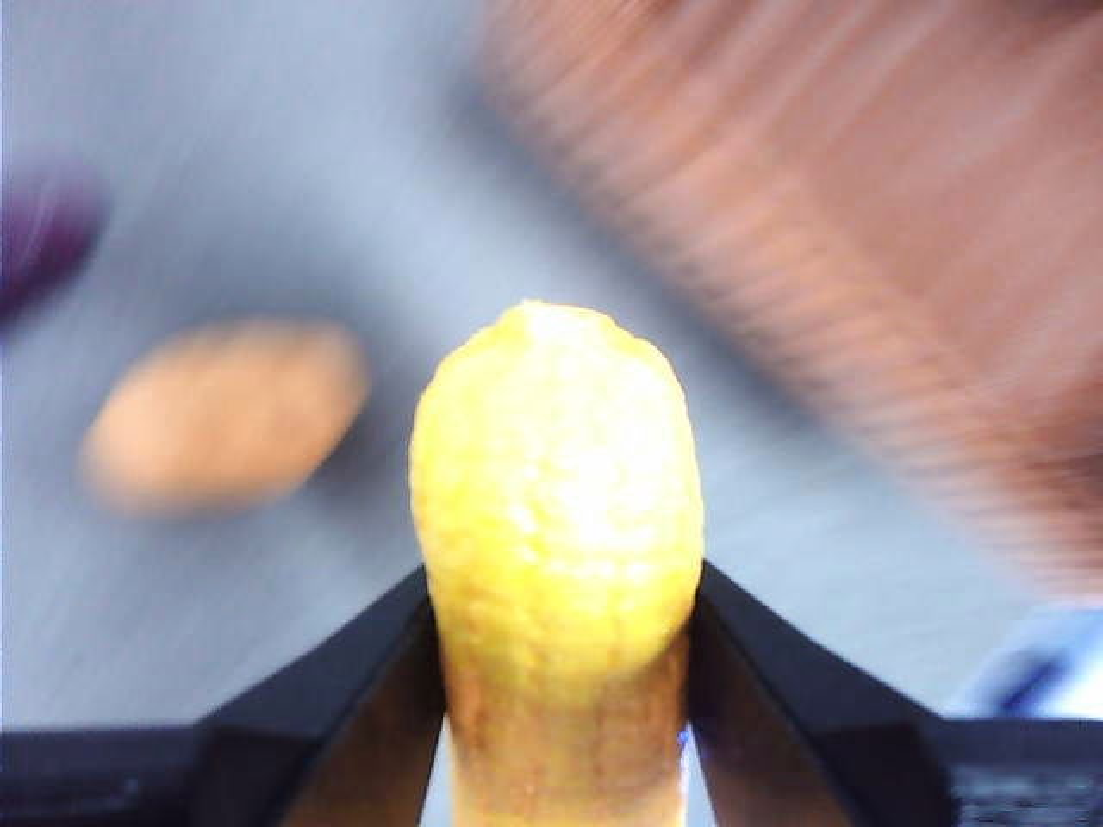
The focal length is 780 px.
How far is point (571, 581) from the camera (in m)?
0.11
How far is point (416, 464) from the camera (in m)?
0.12
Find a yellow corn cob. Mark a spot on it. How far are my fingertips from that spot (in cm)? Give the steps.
Where the fingertips would meet: pixel (564, 572), depth: about 13.3 cm
Yellow corn cob: pixel (555, 517), depth: about 10.5 cm
Forward = object depth - fingertip depth = 10.5 - 13.3 = -2.8 cm
Right of the fingertips: about -0.1 cm
Down from the fingertips: about -1.3 cm
Distance = sqrt(forward^2 + right^2 + down^2) = sqrt((-2.8)^2 + (-0.1)^2 + (-1.3)^2) = 3.1 cm
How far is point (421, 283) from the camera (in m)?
0.37
